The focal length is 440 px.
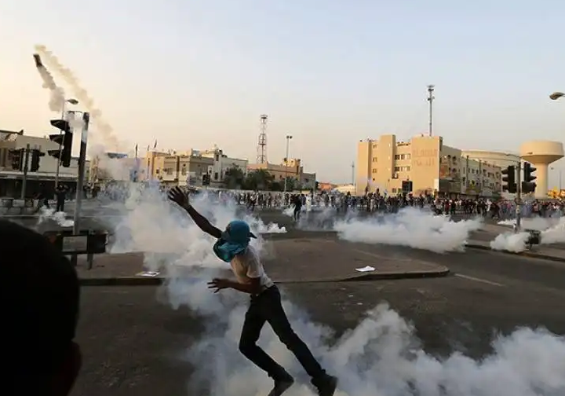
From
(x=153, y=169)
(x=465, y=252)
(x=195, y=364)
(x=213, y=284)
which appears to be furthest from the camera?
(x=153, y=169)

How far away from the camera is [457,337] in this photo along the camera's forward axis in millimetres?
5410

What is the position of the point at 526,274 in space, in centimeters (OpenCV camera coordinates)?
(605, 189, 1067)

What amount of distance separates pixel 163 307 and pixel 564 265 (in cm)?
1158

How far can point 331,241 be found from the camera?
16024 mm

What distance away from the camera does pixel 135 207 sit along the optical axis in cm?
1419

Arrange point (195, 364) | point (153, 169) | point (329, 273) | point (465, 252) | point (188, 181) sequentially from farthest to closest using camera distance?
point (188, 181), point (153, 169), point (465, 252), point (329, 273), point (195, 364)

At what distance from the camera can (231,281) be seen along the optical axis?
11.2 ft

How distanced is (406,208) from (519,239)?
14.3 meters

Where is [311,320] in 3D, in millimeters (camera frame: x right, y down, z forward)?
(405, 1686, 5959)

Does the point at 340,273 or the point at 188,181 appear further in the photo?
the point at 188,181

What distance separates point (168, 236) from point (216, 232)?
8308 mm

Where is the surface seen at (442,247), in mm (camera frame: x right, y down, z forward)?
(5704, 1754, 15466)

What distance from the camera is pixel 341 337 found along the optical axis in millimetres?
5281

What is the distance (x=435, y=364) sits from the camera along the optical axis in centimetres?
432

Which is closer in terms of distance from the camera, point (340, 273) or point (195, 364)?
point (195, 364)

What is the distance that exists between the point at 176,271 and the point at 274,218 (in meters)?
20.6

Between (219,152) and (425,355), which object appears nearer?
(425,355)

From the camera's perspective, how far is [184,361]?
449cm

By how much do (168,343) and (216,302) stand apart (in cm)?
179

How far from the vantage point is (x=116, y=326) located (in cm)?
563

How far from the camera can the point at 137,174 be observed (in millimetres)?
15895

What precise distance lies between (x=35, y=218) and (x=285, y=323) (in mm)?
20507
